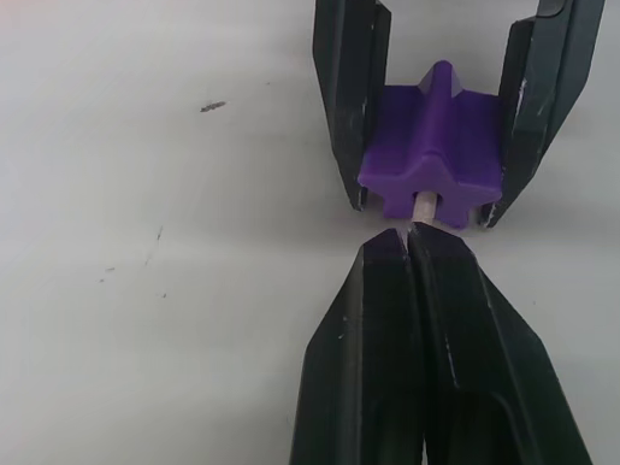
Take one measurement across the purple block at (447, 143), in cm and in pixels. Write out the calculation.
Actual span ≈ 3.1 cm
Opposite edges: (374, 132), (500, 152)
Span in pixels = √((500 − 374)² + (152 − 132)²) = 128 px
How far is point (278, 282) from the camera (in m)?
0.118
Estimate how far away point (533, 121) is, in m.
0.106
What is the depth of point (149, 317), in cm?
11.4
